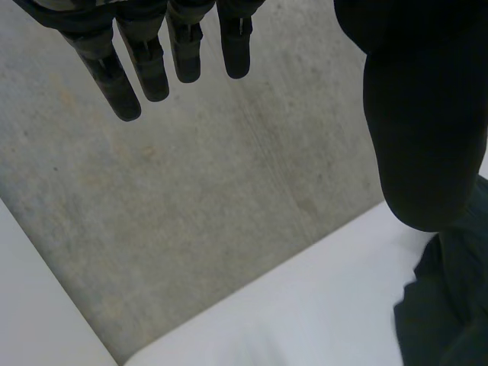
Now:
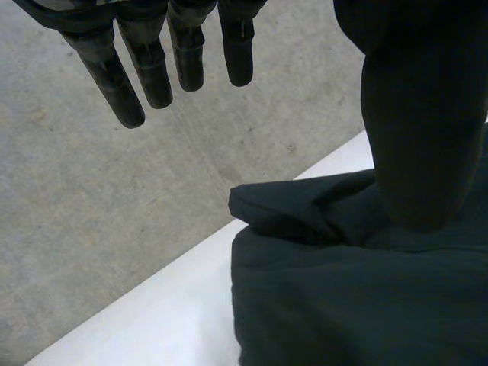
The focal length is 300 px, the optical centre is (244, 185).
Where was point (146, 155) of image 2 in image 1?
[234, 187]
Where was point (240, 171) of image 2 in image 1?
[316, 204]
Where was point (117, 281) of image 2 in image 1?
[203, 296]
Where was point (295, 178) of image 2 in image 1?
[367, 211]
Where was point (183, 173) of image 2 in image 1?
[265, 204]
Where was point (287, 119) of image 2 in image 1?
[365, 154]
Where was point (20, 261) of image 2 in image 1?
[129, 274]
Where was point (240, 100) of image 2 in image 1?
[322, 136]
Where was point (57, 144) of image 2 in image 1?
[162, 176]
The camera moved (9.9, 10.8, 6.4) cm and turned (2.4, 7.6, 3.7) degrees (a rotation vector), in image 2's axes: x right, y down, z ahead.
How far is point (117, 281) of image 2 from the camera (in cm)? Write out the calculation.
Match in image 1: (203, 296)
Lens distortion: small
Corrected for the turn = (203, 296) rotated by (-2.4, -7.6, -3.7) degrees = (169, 318)
Parallax in x = 169 - 117 = 52 px
Pixels from centre = 169 - 244 = -75 px
Depth = (focal length * move right - pixels from centre * move ahead) / parallax = (300 * 9.9 - (-75) * 6.4) / 52 = (2970 - (-480)) / 52 = 3450 / 52 = 66.3 cm
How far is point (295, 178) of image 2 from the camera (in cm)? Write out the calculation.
Match in image 1: (367, 211)
Lens distortion: small
Corrected for the turn = (367, 211) rotated by (-2.4, -7.6, -3.7) degrees = (325, 216)
Parallax in y = 216 - 178 = 38 px
Pixels from centre = 216 - 185 = 31 px
Depth = (focal length * move down - pixels from centre * move ahead) / parallax = (300 * 10.8 - 31 * 6.4) / 38 = (3240 - 198.4) / 38 = 3041.6 / 38 = 80.0 cm
